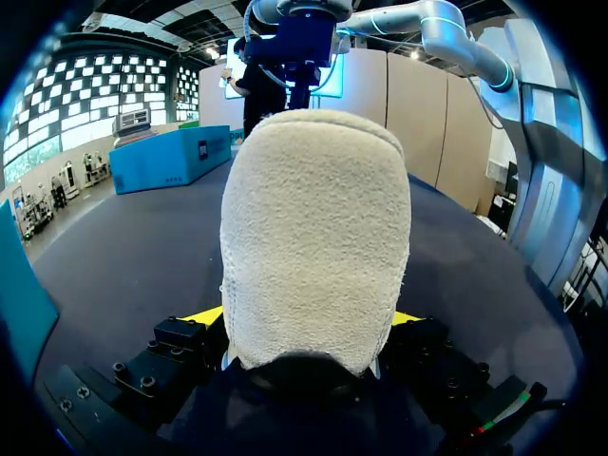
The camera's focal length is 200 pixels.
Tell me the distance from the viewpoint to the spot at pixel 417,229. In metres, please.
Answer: 0.253
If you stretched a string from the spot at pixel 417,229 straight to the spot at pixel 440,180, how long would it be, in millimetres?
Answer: 2524
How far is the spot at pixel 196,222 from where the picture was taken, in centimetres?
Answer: 25.6
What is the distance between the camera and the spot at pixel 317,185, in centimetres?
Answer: 5.4
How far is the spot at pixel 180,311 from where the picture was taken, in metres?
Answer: 0.129
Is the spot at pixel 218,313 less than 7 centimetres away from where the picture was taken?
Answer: No.
